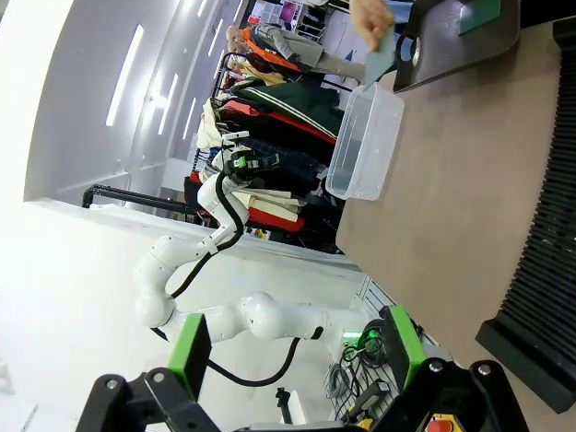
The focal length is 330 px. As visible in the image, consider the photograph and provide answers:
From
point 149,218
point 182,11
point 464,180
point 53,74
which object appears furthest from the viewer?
point 182,11

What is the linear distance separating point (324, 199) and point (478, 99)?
174.1 cm

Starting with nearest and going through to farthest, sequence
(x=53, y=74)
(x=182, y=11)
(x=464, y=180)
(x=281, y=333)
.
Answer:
(x=464, y=180) < (x=281, y=333) < (x=53, y=74) < (x=182, y=11)

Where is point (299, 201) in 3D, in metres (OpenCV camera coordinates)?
(0.079, -0.098, 2.196)

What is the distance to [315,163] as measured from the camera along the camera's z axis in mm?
2060

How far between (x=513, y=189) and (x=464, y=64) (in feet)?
0.86

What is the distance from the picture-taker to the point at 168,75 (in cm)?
471.4

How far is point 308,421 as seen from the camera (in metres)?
1.06

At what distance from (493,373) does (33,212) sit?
7.974ft

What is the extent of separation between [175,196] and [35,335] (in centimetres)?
486.5

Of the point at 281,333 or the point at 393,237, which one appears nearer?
the point at 393,237

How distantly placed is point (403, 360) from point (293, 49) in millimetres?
3474

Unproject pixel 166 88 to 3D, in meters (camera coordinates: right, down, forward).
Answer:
(-1.975, -2.072, 4.892)

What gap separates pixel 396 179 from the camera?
807 millimetres

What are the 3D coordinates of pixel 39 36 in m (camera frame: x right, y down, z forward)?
(-1.627, -1.187, 1.491)

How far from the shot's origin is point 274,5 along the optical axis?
764.4 centimetres

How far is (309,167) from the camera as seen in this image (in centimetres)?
206.1

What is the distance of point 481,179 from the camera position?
50.7 centimetres

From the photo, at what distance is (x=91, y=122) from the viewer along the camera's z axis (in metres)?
2.58

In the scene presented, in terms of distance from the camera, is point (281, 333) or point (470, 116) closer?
point (470, 116)

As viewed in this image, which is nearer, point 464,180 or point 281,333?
point 464,180

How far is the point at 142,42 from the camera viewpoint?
313.4cm

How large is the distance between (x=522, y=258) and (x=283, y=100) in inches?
67.58
